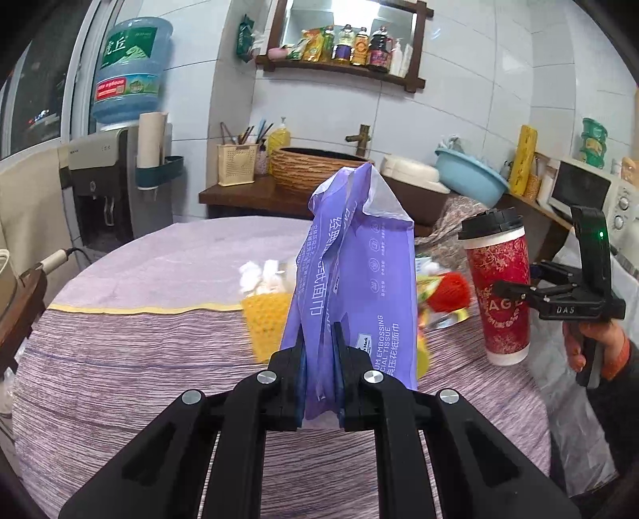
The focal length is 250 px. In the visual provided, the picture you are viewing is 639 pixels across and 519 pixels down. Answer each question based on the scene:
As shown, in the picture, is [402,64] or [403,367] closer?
[403,367]

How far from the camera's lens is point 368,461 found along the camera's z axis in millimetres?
163

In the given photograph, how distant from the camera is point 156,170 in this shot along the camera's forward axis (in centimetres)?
56.2

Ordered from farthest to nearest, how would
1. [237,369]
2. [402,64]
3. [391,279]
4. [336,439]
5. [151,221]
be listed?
1. [402,64]
2. [151,221]
3. [237,369]
4. [336,439]
5. [391,279]

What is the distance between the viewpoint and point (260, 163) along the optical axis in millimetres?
975

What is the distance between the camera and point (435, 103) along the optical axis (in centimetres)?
88.4

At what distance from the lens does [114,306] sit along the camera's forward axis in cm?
24.7

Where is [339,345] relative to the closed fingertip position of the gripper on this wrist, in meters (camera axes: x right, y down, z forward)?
(0.008, -0.002, -0.032)

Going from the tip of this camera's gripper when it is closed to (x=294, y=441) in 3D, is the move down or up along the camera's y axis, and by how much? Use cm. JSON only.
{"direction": "down", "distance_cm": 11.6}

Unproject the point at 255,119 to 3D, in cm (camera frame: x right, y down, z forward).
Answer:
(-31.4, -70.8, 99.0)

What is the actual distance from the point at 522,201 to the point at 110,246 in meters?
1.627

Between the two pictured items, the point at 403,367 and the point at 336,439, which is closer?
the point at 403,367

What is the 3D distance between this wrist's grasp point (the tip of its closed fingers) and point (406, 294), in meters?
0.065

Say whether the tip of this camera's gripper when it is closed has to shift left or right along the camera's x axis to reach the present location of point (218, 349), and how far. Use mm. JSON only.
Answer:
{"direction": "left", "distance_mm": 113}

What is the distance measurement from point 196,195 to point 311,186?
0.434 meters

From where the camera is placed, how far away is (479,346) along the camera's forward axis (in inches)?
12.05

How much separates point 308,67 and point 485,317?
3.762ft

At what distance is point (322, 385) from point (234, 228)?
0.459 meters

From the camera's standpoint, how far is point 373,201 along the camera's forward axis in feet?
0.520

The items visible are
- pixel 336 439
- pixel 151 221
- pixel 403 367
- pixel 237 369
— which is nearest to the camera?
pixel 403 367

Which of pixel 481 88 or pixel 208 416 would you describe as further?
pixel 481 88

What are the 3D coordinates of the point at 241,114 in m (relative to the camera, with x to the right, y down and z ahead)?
(-0.344, -0.669, 0.880)

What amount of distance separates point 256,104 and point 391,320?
3.914 feet

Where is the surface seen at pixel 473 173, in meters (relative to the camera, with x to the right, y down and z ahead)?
(0.550, -0.341, 0.707)

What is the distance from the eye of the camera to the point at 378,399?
0.069 meters

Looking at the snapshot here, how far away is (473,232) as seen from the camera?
0.227 m

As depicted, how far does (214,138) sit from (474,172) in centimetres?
93.9
